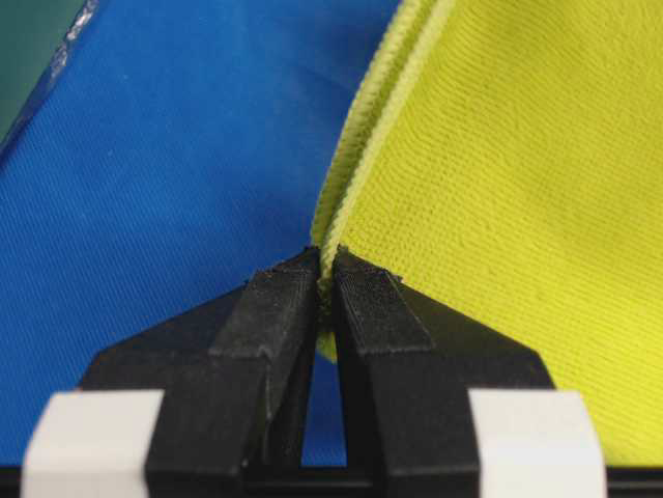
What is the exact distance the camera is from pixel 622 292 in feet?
0.610

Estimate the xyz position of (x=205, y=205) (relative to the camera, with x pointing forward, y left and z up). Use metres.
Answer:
(0.203, 0.035, 0.012)

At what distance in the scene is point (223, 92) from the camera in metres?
0.217

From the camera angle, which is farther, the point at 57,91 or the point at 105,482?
the point at 57,91

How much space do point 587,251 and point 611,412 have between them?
45 millimetres

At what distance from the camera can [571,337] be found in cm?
18.3

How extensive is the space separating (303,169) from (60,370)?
0.093 meters

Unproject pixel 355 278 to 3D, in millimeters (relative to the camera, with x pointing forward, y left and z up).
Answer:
(121, -7, -6)

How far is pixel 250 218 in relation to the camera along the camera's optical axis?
0.656 feet

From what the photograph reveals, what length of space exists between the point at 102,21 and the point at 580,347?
0.636 feet

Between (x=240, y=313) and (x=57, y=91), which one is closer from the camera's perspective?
(x=240, y=313)

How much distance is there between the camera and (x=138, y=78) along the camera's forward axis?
224 millimetres

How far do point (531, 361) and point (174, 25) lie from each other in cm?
19.4

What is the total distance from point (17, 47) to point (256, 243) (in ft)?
0.392

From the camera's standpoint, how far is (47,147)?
0.219m

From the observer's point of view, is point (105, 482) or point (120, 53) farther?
point (120, 53)

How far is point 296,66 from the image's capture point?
8.55 inches

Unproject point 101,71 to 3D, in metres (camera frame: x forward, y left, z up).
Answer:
(0.228, 0.076, 0.060)

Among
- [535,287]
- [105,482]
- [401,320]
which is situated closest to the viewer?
[105,482]

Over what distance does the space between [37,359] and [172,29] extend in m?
0.119

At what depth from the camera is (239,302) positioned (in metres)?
0.102

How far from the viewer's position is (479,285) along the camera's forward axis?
181mm

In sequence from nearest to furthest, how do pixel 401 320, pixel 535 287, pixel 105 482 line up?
pixel 105 482, pixel 401 320, pixel 535 287
